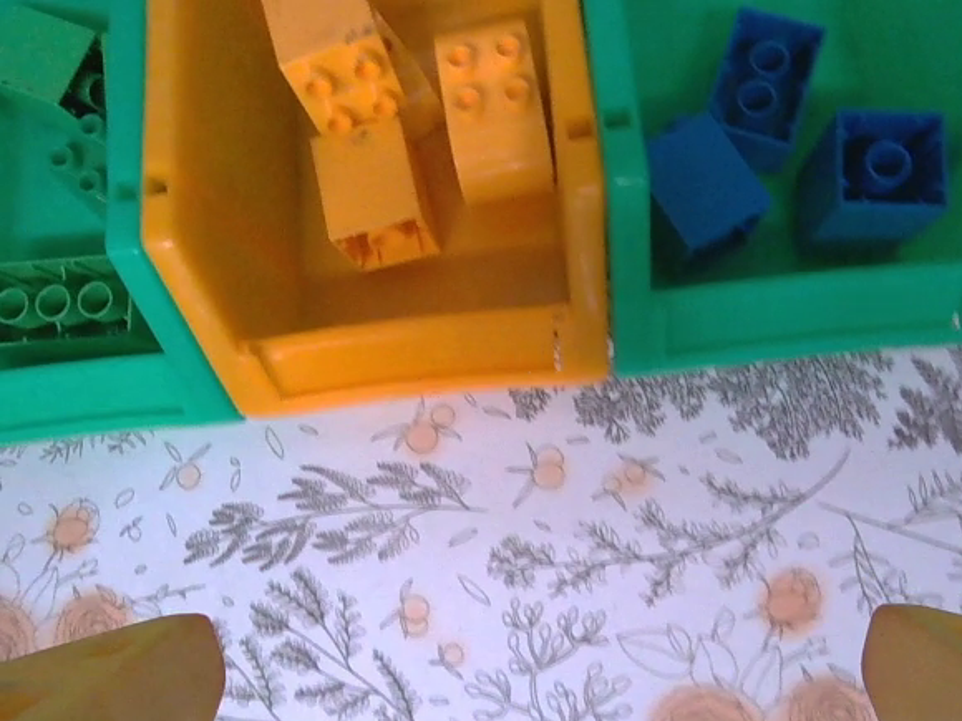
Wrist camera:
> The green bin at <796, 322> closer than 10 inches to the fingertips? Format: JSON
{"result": true}
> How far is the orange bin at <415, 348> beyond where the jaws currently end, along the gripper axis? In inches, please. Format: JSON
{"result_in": 4.6}
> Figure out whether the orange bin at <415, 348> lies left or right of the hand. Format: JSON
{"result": "left"}
